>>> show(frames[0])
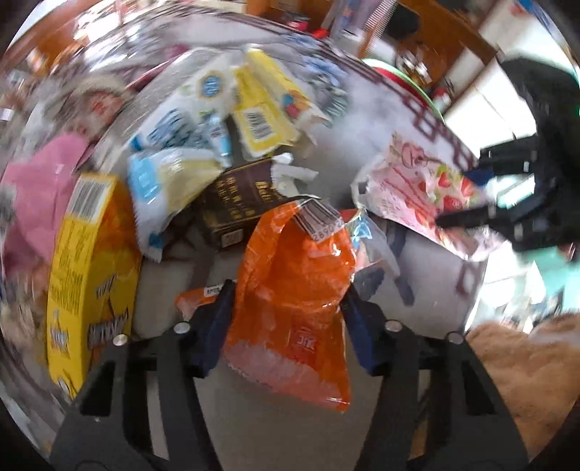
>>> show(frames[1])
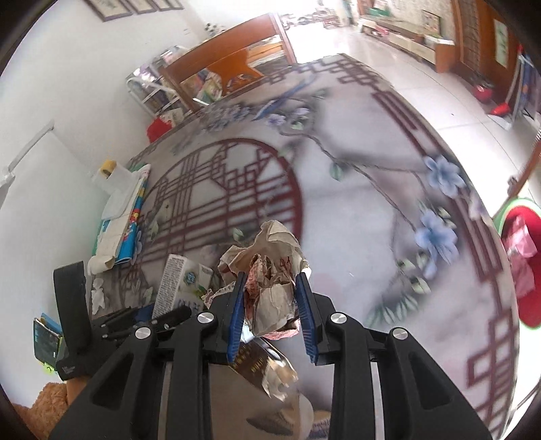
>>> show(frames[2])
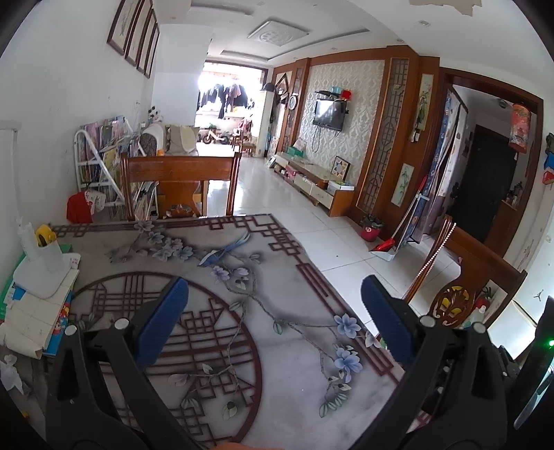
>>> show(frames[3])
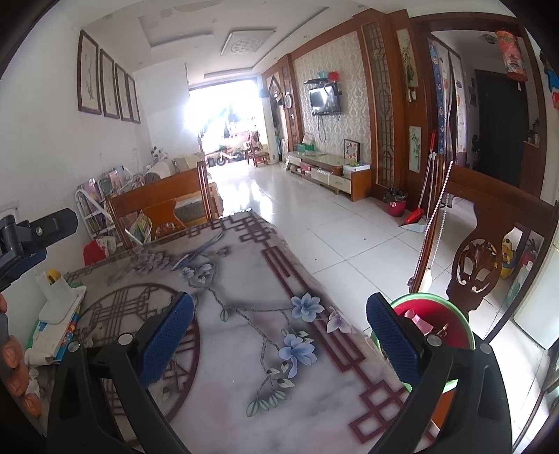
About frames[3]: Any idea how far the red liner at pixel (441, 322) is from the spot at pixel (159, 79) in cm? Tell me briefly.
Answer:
Around 397.6 centimeters, point to point.
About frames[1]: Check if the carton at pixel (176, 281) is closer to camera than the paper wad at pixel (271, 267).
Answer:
no
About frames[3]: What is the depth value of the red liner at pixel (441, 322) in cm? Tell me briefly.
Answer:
Depth: 38.2 centimeters.
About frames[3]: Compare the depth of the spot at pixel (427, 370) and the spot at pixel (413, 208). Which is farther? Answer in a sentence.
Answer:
The spot at pixel (413, 208) is the farther one.
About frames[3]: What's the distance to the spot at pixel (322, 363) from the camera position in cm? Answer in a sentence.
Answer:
It's roughly 26.5 centimeters from the lens.
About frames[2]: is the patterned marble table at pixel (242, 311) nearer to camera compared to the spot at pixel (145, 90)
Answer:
yes
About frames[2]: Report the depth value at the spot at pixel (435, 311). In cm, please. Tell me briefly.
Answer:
Roughly 56.4 centimeters from the viewpoint.
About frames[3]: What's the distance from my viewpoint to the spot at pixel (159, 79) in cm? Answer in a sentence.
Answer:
That's 229.2 centimeters.
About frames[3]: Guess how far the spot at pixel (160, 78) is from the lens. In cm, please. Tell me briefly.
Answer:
About 227.9 centimeters from the camera.
